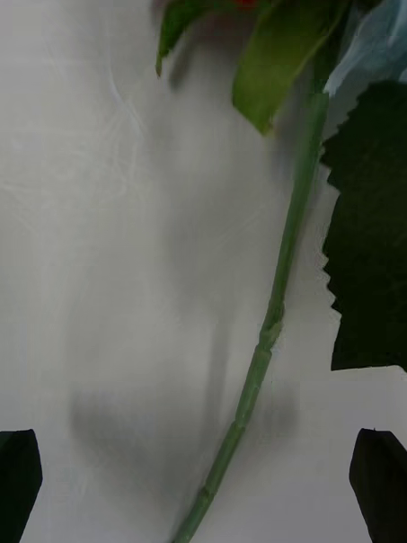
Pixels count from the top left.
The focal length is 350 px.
The estimated depth of the surface at (107, 24) from the camera is 9.9 centimetres.
The real-world distance between the surface at (39, 119) and the surface at (95, 538) is approximately 15.7 centimetres.
The distance from the camera to the surface at (95, 538) is 14.0 centimetres.
